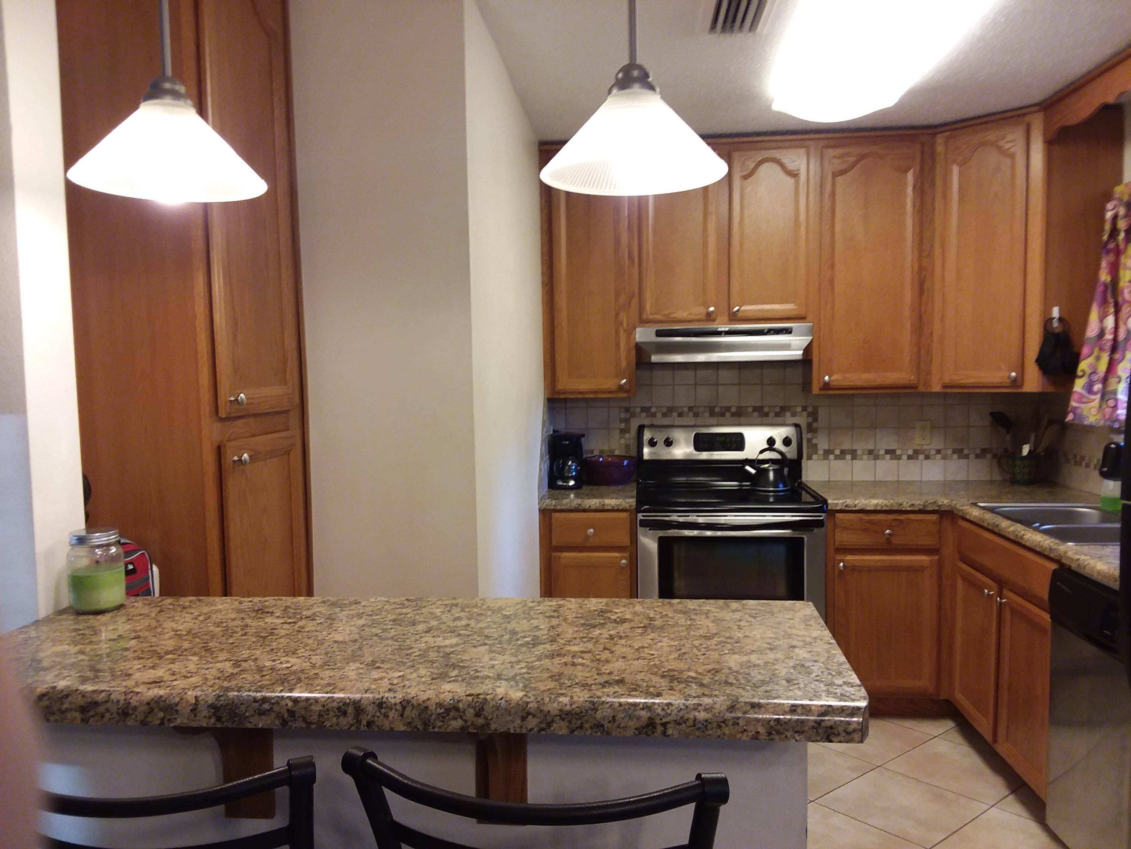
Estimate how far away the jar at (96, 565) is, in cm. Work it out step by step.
Edges: (97, 527), (97, 612)
True size ~ 14.3 cm
Apparent size = 612 - 527 = 85 px
Focal length ~ 880 px
Depth = focal length * true size / apparent size = 880 * 14.3 / 85 = 148.0 cm
